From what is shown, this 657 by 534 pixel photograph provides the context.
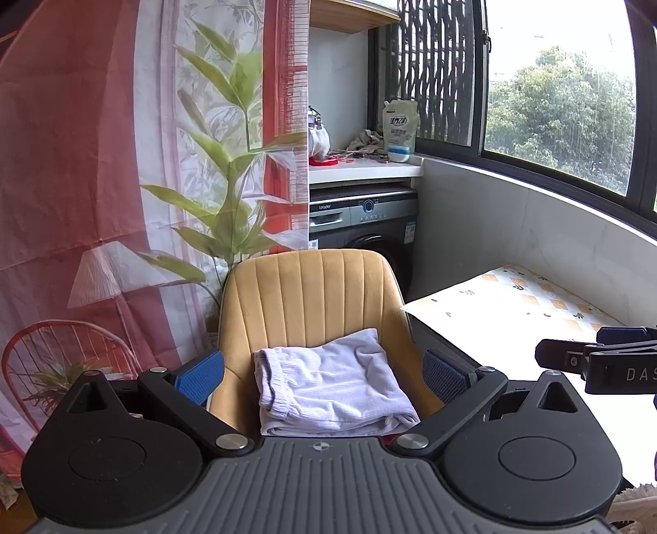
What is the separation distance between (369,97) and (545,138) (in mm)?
1014

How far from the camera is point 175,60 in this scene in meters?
0.377

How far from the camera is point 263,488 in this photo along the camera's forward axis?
0.046 meters

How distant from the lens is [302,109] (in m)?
0.551

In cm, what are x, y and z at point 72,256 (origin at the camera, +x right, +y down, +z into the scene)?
(-43.9, -3.6, 40.8)

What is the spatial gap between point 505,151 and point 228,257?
1.009m

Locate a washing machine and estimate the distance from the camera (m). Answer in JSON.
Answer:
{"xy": [366, 230], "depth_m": 1.225}

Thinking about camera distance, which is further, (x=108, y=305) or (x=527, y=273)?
(x=527, y=273)

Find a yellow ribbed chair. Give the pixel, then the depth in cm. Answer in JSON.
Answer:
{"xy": [308, 296], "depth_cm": 67.0}

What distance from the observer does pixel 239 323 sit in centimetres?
62.0

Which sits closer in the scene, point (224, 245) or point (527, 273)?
point (224, 245)

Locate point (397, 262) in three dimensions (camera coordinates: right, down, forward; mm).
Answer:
(335, -70, 1376)

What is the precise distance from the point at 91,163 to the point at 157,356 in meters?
0.423

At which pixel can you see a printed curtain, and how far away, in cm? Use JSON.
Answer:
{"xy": [82, 185], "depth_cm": 37.6}

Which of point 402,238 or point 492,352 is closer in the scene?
point 492,352

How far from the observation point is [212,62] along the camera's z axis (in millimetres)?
415

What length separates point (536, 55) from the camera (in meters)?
0.641

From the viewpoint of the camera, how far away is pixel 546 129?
739mm

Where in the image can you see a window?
(559,95)

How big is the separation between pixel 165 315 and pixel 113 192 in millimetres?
272

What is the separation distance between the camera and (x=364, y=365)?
620 millimetres
